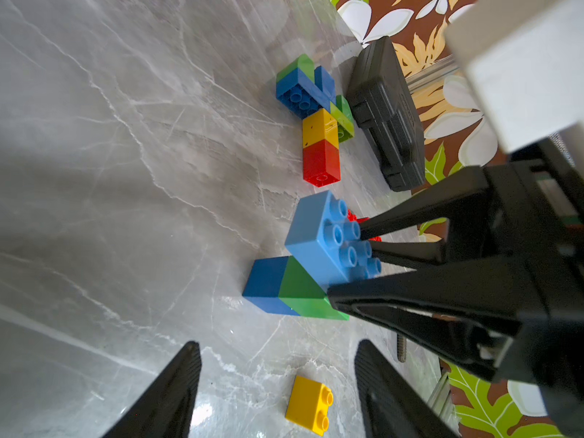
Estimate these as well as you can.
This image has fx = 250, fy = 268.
Q: Which vertical direction in the frame gets the small yellow studded brick at (312, 396) over to the green brick at (302, 294)?
A: up
Q: To reach where the small yellow studded brick at (312, 396) sits, must the long light-blue studded plastic brick at (324, 244) move closer to the camera or farther from the camera?
A: farther
Q: In the wrist camera's frame, what's the left/right, up/down and forward/back translation from the green brick at (302, 294) to the long light-blue studded plastic brick at (324, 244)? I need it in centimeters.
A: 0.5 cm to the right, then 3.5 cm up, then 4.6 cm back
